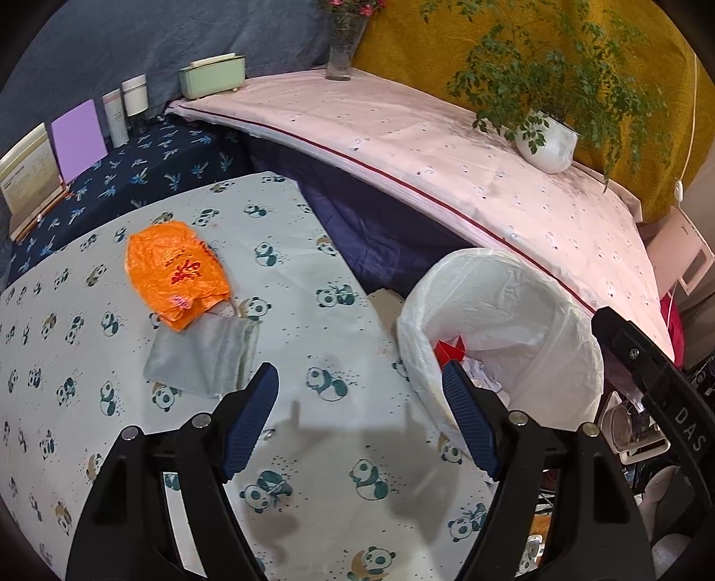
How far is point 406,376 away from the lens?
0.687ft

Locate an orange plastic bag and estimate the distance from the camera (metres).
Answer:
(177,279), 0.198 metres

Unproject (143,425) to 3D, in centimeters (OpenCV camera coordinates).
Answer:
(-17.0, 10.7, 14.8)

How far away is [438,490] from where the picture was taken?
0.155 metres

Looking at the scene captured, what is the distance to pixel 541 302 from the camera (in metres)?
0.304

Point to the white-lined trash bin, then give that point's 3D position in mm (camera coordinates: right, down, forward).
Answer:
(505, 322), at (213, 47, 358)

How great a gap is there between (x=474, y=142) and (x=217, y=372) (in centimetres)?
62.3

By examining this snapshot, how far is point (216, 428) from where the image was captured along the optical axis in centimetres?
6.8

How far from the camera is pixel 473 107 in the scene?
2.395ft

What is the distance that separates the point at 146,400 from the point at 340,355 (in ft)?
0.559

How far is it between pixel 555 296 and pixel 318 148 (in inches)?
15.53

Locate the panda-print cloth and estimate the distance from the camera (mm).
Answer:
(312, 277), 259 mm

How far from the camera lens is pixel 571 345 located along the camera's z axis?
0.265 metres

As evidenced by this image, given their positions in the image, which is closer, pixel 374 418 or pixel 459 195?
pixel 374 418

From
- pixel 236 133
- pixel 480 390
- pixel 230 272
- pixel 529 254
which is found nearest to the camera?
pixel 480 390

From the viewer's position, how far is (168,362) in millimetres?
180

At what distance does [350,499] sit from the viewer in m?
0.147

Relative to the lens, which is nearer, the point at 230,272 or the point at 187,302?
the point at 187,302

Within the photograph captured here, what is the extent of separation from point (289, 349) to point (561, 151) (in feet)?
2.220

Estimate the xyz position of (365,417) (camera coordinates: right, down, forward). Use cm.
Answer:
(0.5, 9.3, 18.5)

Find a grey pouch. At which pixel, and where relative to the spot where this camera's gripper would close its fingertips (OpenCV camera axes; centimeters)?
[203,359], offset (-12.2, 2.1, 5.8)
